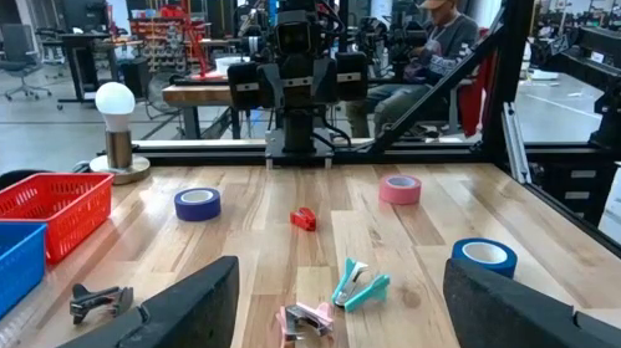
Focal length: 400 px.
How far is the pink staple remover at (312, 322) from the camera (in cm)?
33.1
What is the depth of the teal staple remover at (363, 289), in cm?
38.3
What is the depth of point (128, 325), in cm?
6.8
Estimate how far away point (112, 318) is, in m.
0.364
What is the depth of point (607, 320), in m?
0.357
